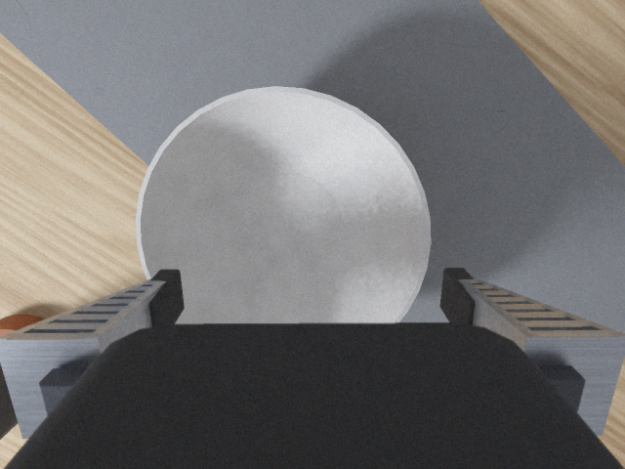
What's the straight distance from the bowl at (285, 213) over to point (609, 277), in cm?
25.1 cm.
Could you estimate how far the bowl at (285, 213) is from the camera, in cm?
30.4 cm.
Which object, point (609, 277) or point (426, 257), has more distance to the camera?
Point (609, 277).
Could you estimate how far point (323, 122) is from the camera, in cm?
25.9 cm.
